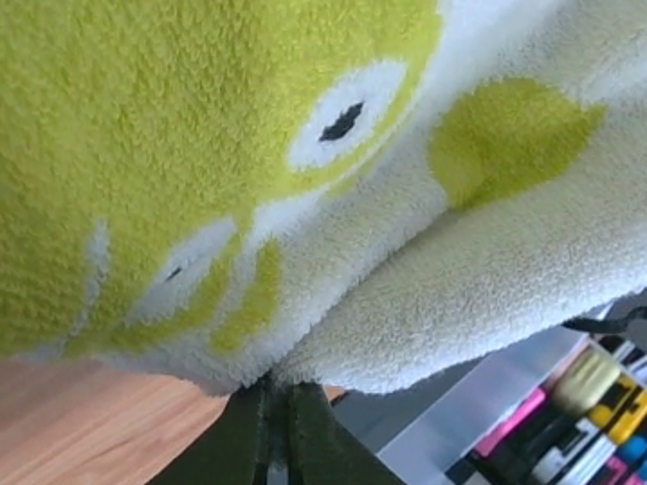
- Now determine: the spot at pixel (224,235) or the spot at pixel (163,437), which is farther from the camera? Reply in plain English.
- The spot at pixel (163,437) sits farther back.
- How far is the spot at pixel (273,20) to the spot at pixel (163,437)? Use inches. Reply in plain English.
- 4.8 in or so.
- Which of the spot at pixel (507,329) and the spot at pixel (29,320) is at the greater distance from the camera? Reply in plain English.
- The spot at pixel (507,329) is further away.
